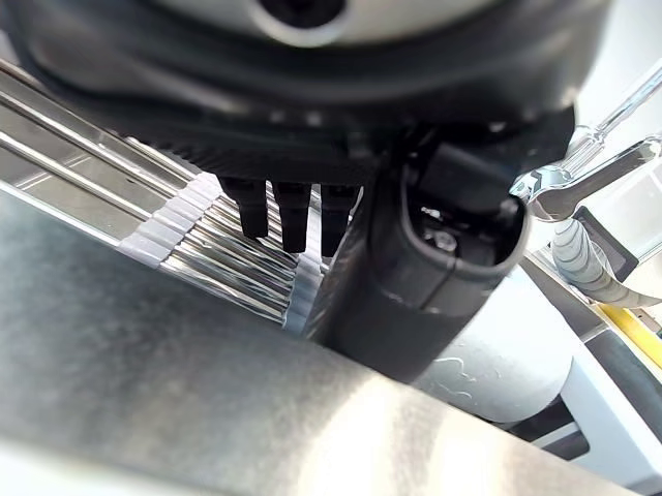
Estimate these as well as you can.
What is the direct line distance between the point at column 82, row 130 and the point at column 173, row 340 (inches)? Just the number. -> 7.9
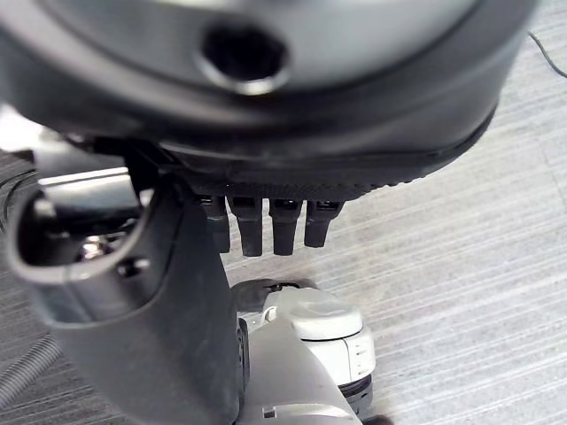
What is the direct line distance between the point at column 392, row 382 and the point at column 428, row 75 (inches)? Just the number. -> 25.8
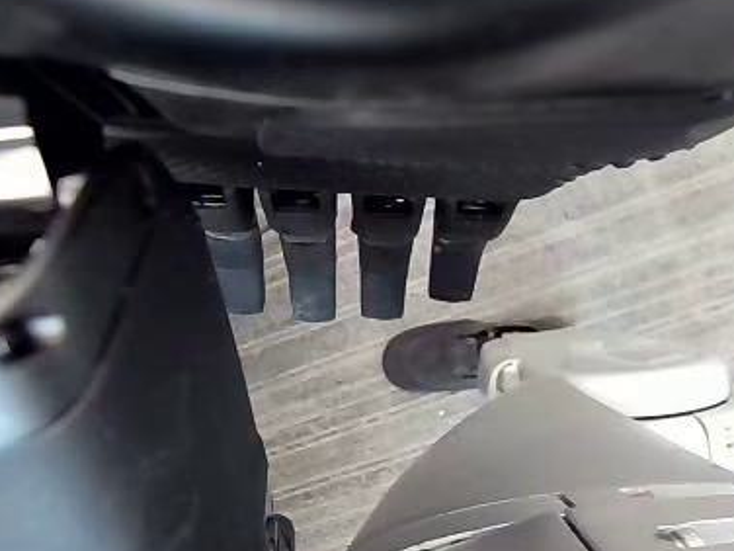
What is the direct line distance between the point at column 258, row 110 and the point at column 387, row 423 (inches)? Just the number. -> 22.8
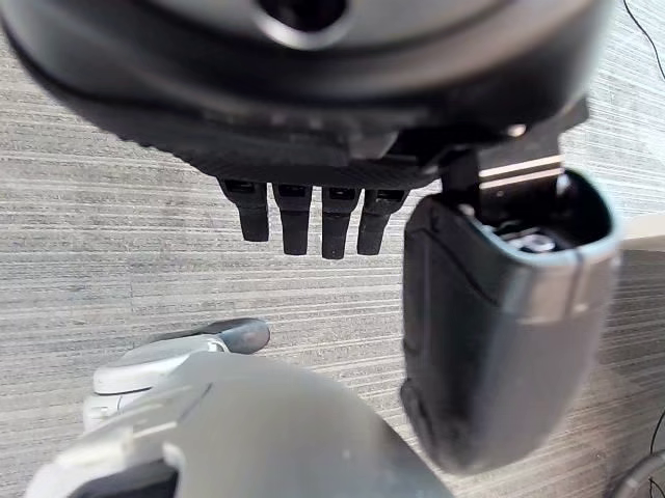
What is the direct line distance between the point at column 312, row 393 and the point at column 186, row 288 (inches)? Just the number. -> 19.1
